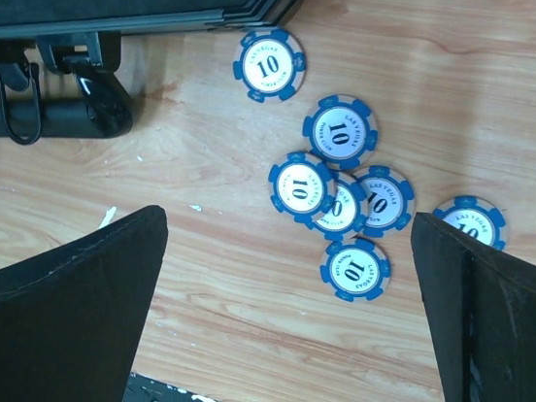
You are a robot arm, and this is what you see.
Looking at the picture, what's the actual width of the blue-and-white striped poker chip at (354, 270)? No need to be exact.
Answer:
40 mm
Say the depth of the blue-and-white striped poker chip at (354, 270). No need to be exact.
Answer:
235 mm
